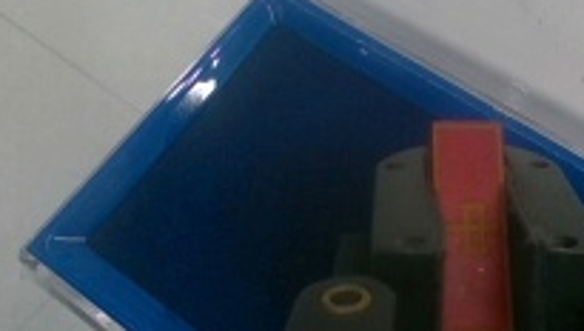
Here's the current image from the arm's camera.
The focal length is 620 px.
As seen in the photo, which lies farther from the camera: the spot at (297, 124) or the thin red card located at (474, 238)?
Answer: The spot at (297, 124).
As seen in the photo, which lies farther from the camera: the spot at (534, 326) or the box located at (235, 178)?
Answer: The box located at (235, 178).
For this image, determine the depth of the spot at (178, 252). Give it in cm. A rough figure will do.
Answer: 13 centimeters or so.
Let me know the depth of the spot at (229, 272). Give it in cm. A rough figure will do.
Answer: 13 centimeters, roughly.
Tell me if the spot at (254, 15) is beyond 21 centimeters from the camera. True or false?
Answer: false
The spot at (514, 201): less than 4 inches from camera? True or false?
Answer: true
